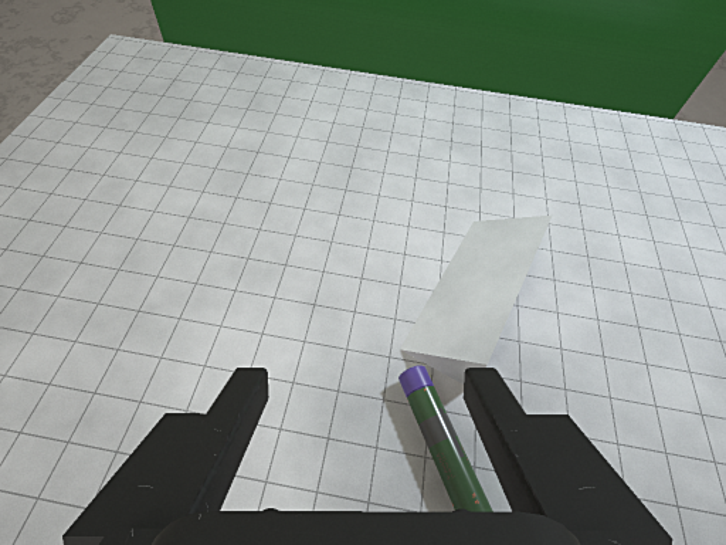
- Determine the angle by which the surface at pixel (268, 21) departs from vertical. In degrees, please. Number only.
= 0
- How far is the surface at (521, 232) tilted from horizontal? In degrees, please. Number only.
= 37
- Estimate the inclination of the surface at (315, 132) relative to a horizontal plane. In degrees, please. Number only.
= 0
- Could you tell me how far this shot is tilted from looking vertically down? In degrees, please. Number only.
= 34
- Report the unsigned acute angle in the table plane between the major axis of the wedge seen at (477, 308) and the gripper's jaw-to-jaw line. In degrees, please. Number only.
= 60
